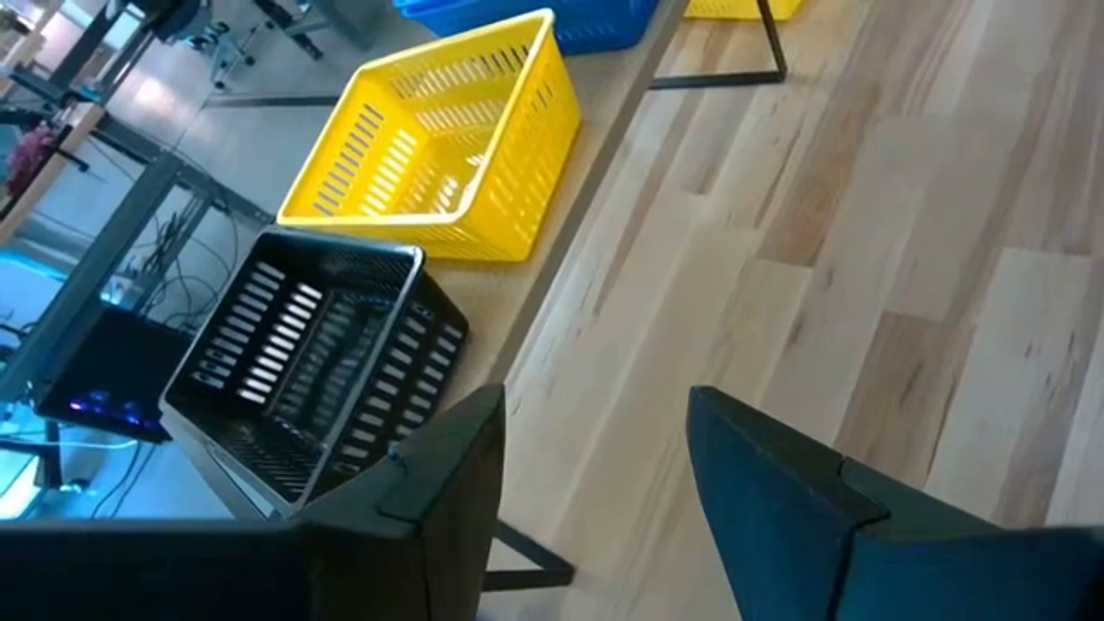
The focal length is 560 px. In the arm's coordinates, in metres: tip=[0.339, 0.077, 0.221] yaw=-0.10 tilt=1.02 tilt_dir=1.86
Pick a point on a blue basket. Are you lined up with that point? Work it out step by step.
Blue basket: pixel (592, 26)
Spot straight below the gripper: (825, 566)
Gap right in the image ≈ -0.027 m
Gap up in the image ≈ 0.247 m
Image right, in the arm's axes = (cos(yaw), sin(yaw)) = (cos(-0.10), sin(-0.10)) = (0.995, -0.100)
Image up, in the arm's axes = (-sin(yaw), cos(yaw)) = (0.100, 0.995)
Move = gap right × image right + gap up × image up = -0.027 × (0.995, -0.100) + 0.247 × (0.100, 0.995) = (-0.002, 0.248) m
Goal = tip + move = (0.339, 0.077) + (-0.002, 0.248) = (0.337, 0.325) m
Distance to move = √((-0.002)² + 0.248²) = 0.248 m
Lined up (within 0.02 m)? 0.248 ≥ 0.02, so no
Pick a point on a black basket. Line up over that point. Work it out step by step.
Black basket: pixel (313, 376)
Spot straight below the gripper: (825, 566)
Gap right in the image ≈ -0.242 m
Gap up in the image ≈ 0.107 m
Image right, in the arm's axes = (cos(yaw), sin(yaw)) = (cos(-0.10), sin(-0.10)) = (0.995, -0.100)
Image up, in the arm's axes = (-sin(yaw), cos(yaw)) = (0.100, 0.995)
Move = gap right × image right + gap up × image up = -0.242 × (0.995, -0.100) + 0.107 × (0.100, 0.995) = (-0.230, 0.131) m
Goal = tip + move = (0.339, 0.077) + (-0.230, 0.131) = (0.109, 0.208) m
Distance to move = √((-0.230)² + 0.131²) = 0.265 m
Lined up before moving (within 0.02 m)? 0.265 ≥ 0.02, so no
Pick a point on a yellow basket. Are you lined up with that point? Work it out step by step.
Yellow basket: pixel (439, 156)
Spot straight below the gripper: (825, 566)
Gap right in the image ≈ -0.155 m
Gap up in the image ≈ 0.243 m
Image right, in the arm's axes = (cos(yaw), sin(yaw)) = (cos(-0.10), sin(-0.10)) = (0.995, -0.100)
Image up, in the arm's axes = (-sin(yaw), cos(yaw)) = (0.100, 0.995)
Move = gap right × image right + gap up × image up = -0.155 × (0.995, -0.100) + 0.243 × (0.100, 0.995) = (-0.130, 0.257) m
Goal = tip + move = (0.339, 0.077) + (-0.130, 0.257) = (0.209, 0.334) m
Distance to move = √((-0.130)² + 0.257²) = 0.288 m
Lined up (within 0.02 m)? 0.288 ≥ 0.02, so no
